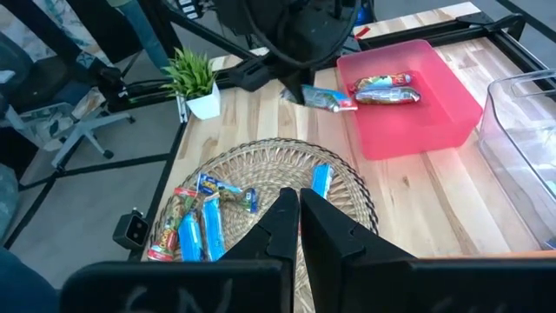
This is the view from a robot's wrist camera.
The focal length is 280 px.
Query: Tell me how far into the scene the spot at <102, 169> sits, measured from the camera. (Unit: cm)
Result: The depth is 196.4cm.
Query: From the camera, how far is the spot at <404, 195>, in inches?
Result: The spot at <404, 195> sits about 17.0in away.
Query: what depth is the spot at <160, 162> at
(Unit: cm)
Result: 187.3cm or so.
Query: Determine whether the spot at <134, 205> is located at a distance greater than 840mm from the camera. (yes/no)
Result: Yes.
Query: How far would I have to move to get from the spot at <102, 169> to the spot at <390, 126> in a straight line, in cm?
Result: Looks like 202.9cm.
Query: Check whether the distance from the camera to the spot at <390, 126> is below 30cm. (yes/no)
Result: No.
